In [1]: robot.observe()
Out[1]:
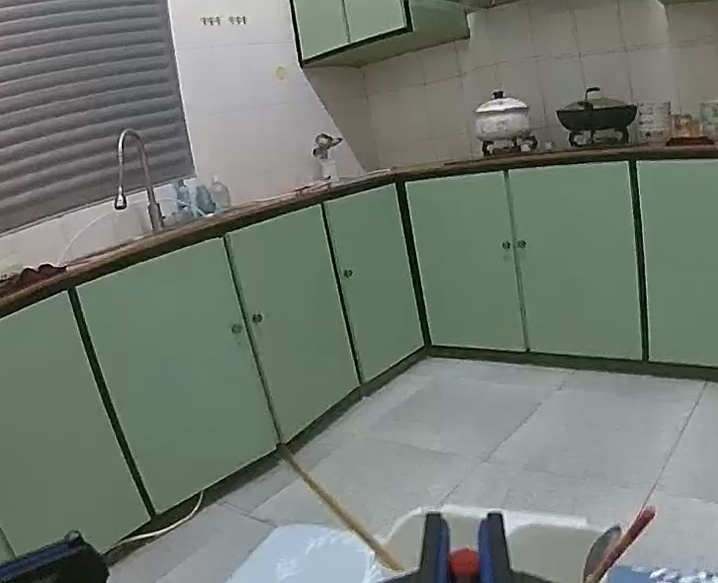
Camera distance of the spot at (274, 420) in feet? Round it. ~6 ft
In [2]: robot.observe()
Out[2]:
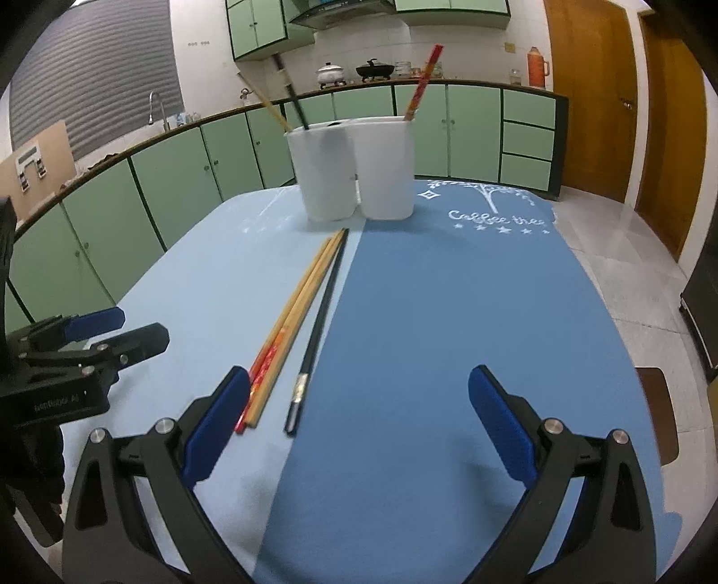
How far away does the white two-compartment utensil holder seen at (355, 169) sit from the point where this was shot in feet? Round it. ~1 ft
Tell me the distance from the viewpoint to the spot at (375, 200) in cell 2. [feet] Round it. ~1 ft
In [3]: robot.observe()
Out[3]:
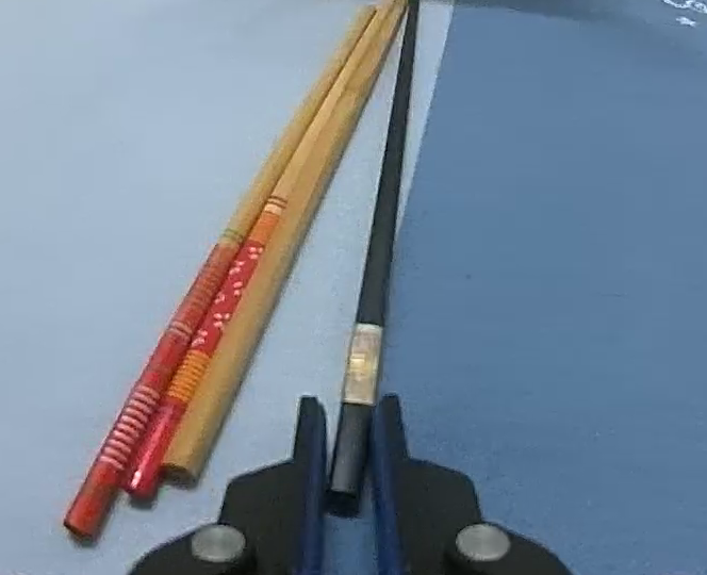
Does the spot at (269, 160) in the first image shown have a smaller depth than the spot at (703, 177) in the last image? No
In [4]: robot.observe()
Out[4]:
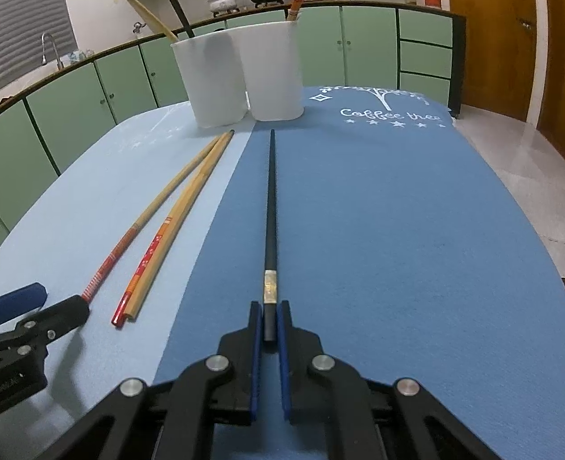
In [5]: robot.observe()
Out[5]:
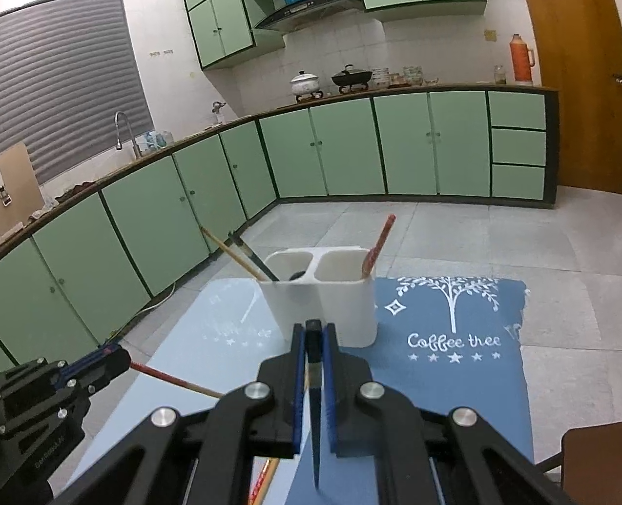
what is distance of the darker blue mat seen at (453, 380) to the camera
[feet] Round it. ~1 ft
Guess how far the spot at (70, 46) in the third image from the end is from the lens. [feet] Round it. ~1 ft
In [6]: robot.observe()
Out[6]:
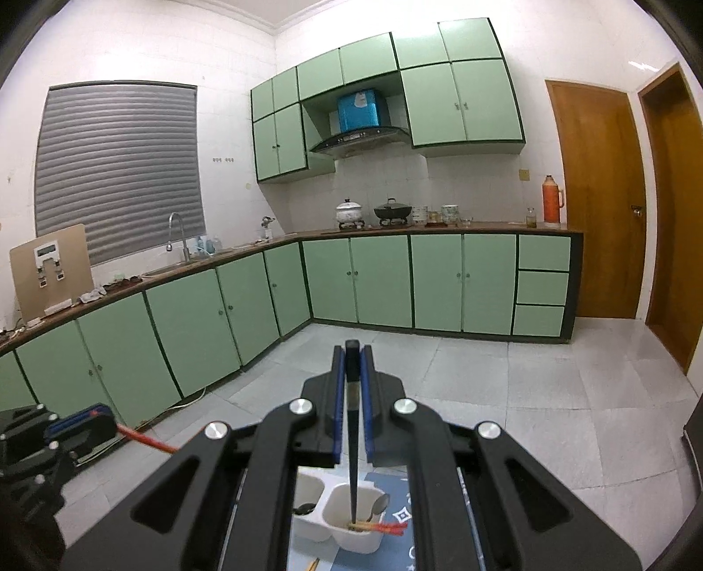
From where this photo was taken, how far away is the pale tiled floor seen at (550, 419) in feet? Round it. ~3 ft
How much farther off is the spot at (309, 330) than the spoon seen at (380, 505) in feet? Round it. ~7 ft
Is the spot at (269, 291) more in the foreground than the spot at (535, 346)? No
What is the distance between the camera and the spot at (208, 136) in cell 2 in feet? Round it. ~4 ft
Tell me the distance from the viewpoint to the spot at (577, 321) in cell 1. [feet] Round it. ~7 ft
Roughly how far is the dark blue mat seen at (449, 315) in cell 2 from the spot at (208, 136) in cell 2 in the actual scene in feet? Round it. ~6 ft
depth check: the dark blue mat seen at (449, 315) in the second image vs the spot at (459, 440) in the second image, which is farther The dark blue mat seen at (449, 315) in the second image
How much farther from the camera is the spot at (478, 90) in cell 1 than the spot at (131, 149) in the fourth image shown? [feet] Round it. 8 ft
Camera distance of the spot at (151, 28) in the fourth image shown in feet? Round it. ~6 ft
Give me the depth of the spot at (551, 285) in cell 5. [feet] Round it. ~3 ft
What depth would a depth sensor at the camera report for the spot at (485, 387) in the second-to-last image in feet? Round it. ~1 ft
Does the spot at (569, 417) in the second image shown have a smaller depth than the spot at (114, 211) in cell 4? Yes
